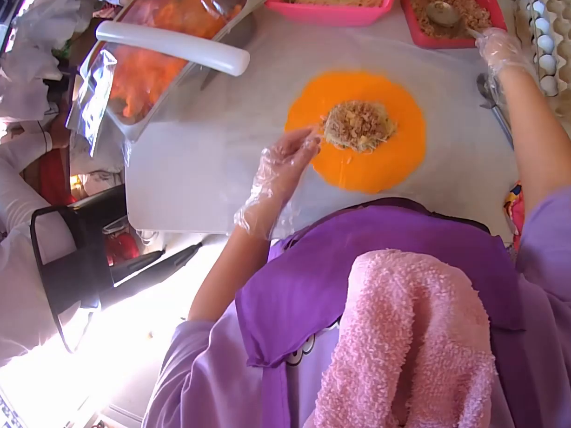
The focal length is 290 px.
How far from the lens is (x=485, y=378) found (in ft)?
0.284

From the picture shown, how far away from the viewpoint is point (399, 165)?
49.2 cm

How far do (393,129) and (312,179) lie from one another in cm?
17.3

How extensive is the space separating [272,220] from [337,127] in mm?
210

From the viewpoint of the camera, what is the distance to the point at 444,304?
10.1cm

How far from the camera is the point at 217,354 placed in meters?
0.200

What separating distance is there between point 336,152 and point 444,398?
0.459 metres

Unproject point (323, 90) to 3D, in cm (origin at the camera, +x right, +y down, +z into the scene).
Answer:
(6.0, -23.1, 49.6)

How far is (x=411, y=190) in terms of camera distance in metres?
0.495

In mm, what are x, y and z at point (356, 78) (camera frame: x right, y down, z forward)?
(119, -256, 480)

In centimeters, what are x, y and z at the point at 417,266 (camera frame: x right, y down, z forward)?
(5.6, 2.2, 11.1)

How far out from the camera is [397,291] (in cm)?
10.9

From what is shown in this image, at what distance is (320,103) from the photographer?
500 millimetres

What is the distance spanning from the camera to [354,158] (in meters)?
0.504

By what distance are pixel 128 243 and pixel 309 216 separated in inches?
49.32

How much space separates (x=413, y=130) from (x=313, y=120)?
18.6 cm

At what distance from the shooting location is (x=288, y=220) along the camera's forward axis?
43.9cm
